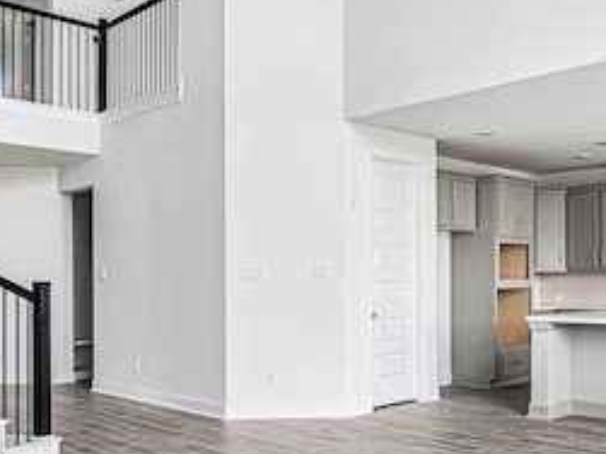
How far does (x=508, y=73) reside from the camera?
5242mm

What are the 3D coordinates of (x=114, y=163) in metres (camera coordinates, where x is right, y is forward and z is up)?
(-1.93, 8.06, 0.64)

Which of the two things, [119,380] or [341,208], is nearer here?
[341,208]

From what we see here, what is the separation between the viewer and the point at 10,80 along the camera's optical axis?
990cm

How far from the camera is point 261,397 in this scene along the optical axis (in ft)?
21.0

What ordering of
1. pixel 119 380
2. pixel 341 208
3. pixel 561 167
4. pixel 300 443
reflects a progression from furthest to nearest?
pixel 561 167 > pixel 119 380 > pixel 341 208 > pixel 300 443

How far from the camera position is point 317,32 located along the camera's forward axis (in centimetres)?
666

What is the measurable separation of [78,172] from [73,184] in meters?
0.18

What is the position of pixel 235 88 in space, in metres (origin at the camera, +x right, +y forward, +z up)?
(-0.55, 6.61, 1.17)

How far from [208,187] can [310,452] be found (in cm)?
268

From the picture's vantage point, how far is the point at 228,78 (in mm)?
6603

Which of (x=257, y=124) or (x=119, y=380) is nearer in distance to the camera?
(x=257, y=124)

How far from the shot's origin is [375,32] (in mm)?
6326

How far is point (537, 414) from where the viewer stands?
20.0ft

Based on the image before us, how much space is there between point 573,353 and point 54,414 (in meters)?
4.65

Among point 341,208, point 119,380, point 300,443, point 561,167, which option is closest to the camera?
point 300,443

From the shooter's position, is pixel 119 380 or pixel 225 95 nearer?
pixel 225 95

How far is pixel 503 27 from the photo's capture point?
5.28 m

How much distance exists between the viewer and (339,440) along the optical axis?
5376 mm

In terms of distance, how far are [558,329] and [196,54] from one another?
4051 mm

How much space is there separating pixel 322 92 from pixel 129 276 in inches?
110

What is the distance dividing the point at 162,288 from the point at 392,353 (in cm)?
228

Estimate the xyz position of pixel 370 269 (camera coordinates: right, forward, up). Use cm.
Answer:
(63, 669, -40)
